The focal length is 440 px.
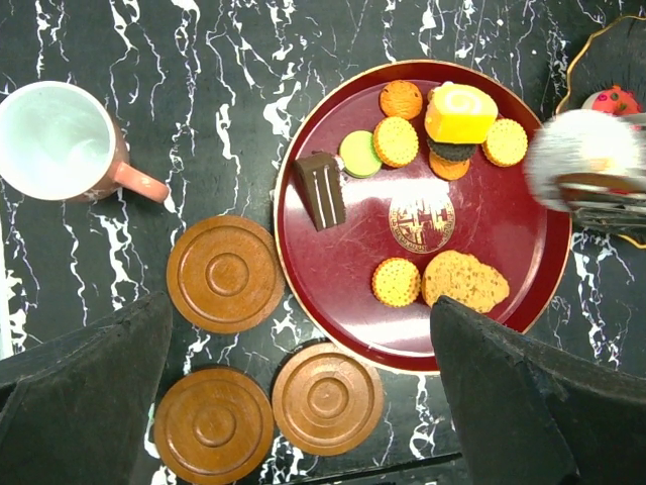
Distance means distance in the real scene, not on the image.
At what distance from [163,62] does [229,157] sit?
107 millimetres

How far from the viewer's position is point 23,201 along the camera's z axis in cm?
37.9

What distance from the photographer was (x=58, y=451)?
0.079m

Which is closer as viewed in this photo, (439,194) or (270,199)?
(270,199)

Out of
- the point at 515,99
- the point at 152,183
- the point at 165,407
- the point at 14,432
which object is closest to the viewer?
the point at 14,432

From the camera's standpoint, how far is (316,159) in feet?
1.271

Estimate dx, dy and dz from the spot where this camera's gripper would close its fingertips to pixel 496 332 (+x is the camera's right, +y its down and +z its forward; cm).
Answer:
(5.0, 0.3, -4.3)

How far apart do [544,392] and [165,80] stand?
1.360 ft

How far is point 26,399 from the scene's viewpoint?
0.070 meters

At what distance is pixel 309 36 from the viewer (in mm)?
429

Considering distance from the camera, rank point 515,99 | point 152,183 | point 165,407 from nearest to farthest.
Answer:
point 152,183 → point 165,407 → point 515,99

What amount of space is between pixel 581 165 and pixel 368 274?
235mm

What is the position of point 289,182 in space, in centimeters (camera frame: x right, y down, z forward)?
(-3.2, -5.7, 41.5)

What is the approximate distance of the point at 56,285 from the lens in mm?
383

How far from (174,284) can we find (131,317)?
29.0cm

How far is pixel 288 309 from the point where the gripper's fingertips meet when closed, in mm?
278

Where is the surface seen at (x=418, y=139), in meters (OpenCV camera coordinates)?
(0.096, -0.103, 0.443)

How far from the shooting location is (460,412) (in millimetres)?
121

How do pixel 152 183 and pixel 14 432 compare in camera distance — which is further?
pixel 152 183

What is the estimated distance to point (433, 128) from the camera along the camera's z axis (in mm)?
416

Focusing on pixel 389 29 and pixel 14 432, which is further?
pixel 389 29

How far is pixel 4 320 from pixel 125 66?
0.256 m

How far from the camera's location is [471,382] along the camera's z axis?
4.47 inches

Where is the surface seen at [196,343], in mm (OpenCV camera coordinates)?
(-119, 95, 406)

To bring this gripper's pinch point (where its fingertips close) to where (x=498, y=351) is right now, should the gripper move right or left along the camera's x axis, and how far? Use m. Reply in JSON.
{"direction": "right", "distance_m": 0.047}

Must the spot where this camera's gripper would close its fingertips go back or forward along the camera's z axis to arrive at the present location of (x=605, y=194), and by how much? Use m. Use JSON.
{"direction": "forward", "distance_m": 0.083}

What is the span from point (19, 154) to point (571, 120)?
0.356 m
